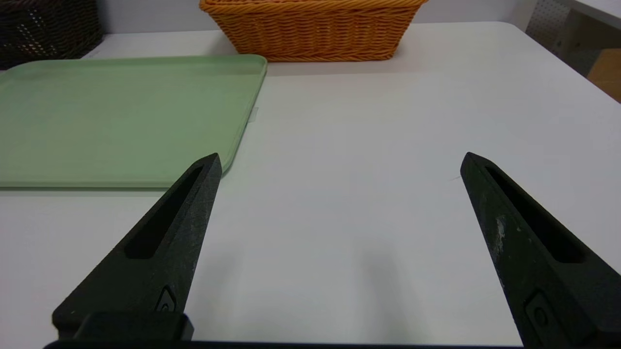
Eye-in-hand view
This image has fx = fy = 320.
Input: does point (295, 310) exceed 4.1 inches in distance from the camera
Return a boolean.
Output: true
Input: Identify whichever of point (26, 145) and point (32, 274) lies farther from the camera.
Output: point (26, 145)
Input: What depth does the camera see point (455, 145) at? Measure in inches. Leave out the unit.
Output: 11.7
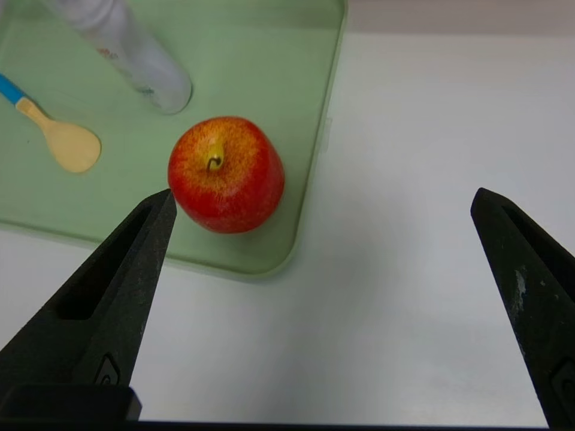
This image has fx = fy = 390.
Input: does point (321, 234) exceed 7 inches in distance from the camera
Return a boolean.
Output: true
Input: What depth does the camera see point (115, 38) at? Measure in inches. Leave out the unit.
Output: 10.3
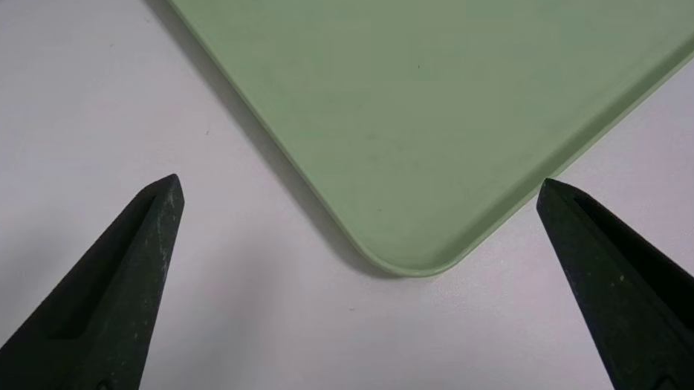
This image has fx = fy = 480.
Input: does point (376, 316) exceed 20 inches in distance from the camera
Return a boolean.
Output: false
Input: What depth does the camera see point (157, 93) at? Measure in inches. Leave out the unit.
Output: 8.7
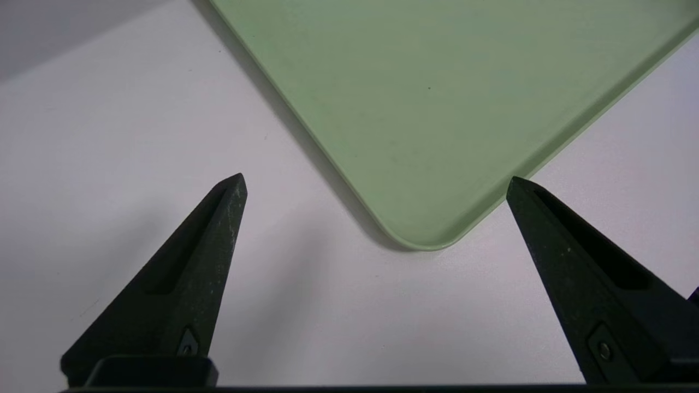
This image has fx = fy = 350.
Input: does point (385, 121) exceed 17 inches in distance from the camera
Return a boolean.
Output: false
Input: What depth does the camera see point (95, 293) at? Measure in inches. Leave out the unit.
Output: 7.2
